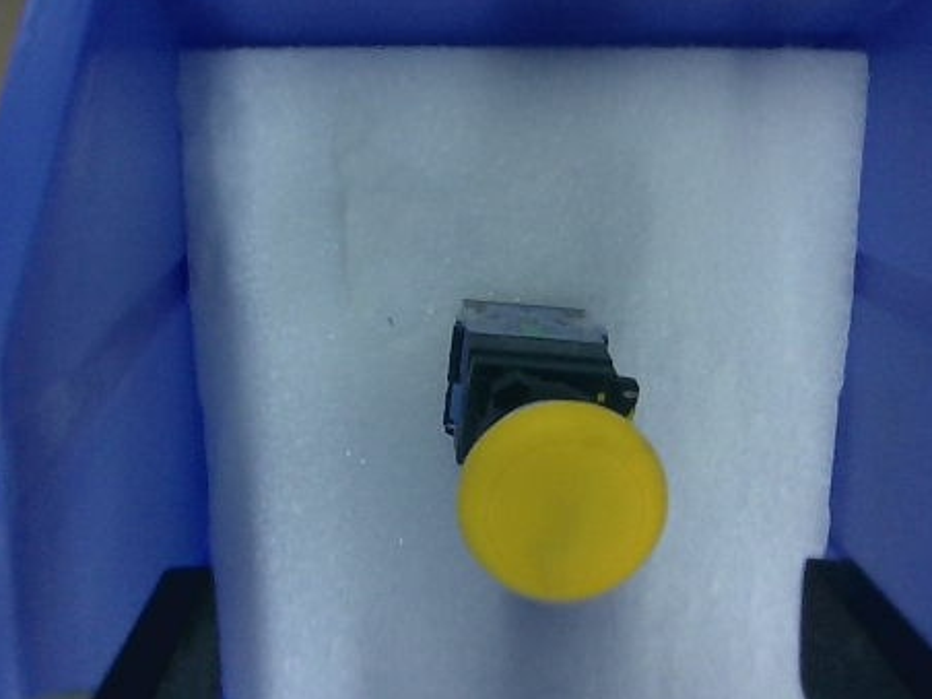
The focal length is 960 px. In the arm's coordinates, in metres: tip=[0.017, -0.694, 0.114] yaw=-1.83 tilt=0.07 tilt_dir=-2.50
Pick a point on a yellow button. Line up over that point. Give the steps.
Yellow button: at (563, 500)
Going straight down, the gripper lands at: (491, 553)
Error right in the picture ≈ 0.013 m
Error up in the picture ≈ 0.010 m
Picture right, in the arm's axes = (cos(yaw), sin(yaw)) = (cos(-1.83), sin(-1.83)) = (-0.256, -0.967)
Picture up, in the arm's axes = (-sin(yaw), cos(yaw)) = (0.967, -0.256)
Move = error right × picture right + error up × picture up = 0.013 × (-0.256, -0.967) + 0.010 × (0.967, -0.256) = (0.006, -0.015) m
Target = tip + move = (0.017, -0.694) + (0.006, -0.015) = (0.023, -0.709) m
Distance to move = √(0.006² + (-0.015)²) = 0.016 m
Already lined up (within 0.02 m)? 0.016 < 0.02, so yes
